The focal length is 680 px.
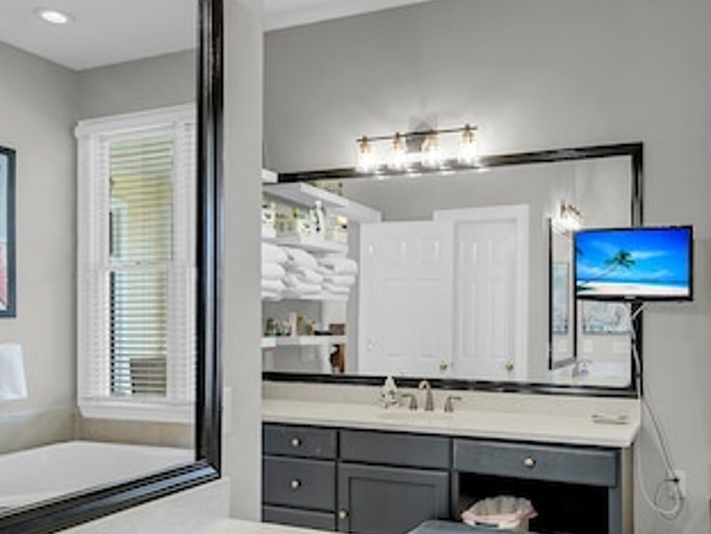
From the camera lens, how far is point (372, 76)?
3.79 metres

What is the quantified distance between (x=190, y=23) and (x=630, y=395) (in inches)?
95.1

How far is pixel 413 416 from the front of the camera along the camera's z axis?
321 centimetres

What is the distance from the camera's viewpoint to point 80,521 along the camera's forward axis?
133 cm

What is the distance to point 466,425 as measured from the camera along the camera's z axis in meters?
2.88

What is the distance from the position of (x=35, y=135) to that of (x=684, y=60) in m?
2.76

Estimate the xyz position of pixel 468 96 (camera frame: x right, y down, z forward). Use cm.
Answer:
(60, -88, 353)

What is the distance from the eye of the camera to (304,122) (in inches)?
157

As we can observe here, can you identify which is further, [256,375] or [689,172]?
[689,172]

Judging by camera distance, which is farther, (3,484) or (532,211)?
(532,211)

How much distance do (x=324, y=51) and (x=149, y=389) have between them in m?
2.82

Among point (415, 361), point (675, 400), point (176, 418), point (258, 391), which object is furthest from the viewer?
point (415, 361)

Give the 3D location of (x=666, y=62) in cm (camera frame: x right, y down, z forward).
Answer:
(145, -95, 305)

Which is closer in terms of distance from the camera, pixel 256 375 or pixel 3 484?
pixel 3 484

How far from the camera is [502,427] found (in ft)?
9.20

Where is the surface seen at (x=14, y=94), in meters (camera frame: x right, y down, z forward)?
(-0.60, -0.31, 1.33)

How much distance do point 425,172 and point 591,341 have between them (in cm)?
122

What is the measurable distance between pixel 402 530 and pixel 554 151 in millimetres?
1919

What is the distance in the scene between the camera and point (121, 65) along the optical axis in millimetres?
1531

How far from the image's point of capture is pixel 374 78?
378 cm

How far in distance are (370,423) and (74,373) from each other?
1.79 m

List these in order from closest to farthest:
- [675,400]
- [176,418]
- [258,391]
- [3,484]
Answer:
[3,484]
[176,418]
[258,391]
[675,400]

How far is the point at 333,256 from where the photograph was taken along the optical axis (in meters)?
3.69
